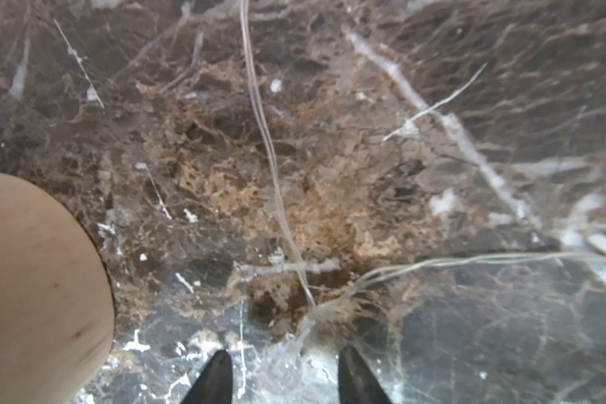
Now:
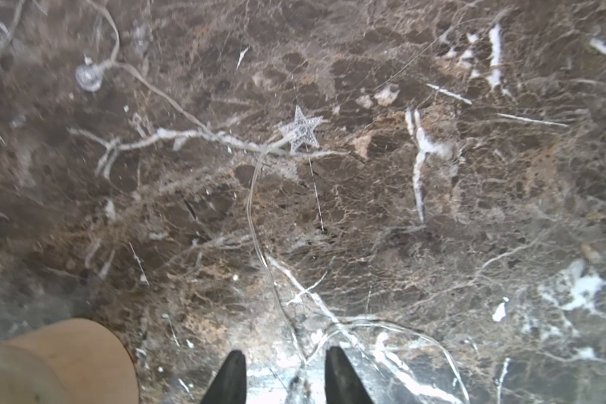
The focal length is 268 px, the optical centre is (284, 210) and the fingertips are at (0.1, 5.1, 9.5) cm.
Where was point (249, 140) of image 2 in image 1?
out of view
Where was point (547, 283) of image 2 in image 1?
out of view
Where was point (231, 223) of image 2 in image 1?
out of view
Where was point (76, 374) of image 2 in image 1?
out of view
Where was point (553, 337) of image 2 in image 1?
out of view
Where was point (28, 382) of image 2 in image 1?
out of view
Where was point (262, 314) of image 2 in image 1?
[330, 161]
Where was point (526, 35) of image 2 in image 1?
out of view
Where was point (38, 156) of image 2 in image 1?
out of view
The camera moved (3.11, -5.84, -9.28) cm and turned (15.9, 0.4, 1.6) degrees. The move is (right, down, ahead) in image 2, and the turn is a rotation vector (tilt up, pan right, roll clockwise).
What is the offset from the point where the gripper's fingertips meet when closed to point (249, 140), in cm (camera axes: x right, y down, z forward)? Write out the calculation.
In image 1: out of view, so can't triangulate
Depth ≈ 19.8 cm
Right of the camera ≈ -2.6 cm
Down from the camera ≈ -4.8 cm
Offset = (right, down, depth) - fingertips = (-2.6, -4.8, 19.8) - (0.1, 5.1, 9.5) = (-2.7, -9.9, 10.3) cm
Would the fingertips close on that exact spot? no
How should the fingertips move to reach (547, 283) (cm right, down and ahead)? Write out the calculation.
In image 1: out of view, so can't triangulate
Depth ≈ 16.1 cm
Right of the camera ≈ 15.8 cm
Down from the camera ≈ 4.1 cm
Offset = (right, down, depth) - fingertips = (15.8, 4.1, 16.1) - (0.1, 5.1, 9.5) = (15.7, -1.0, 6.6) cm
Would the fingertips close on that exact spot? no
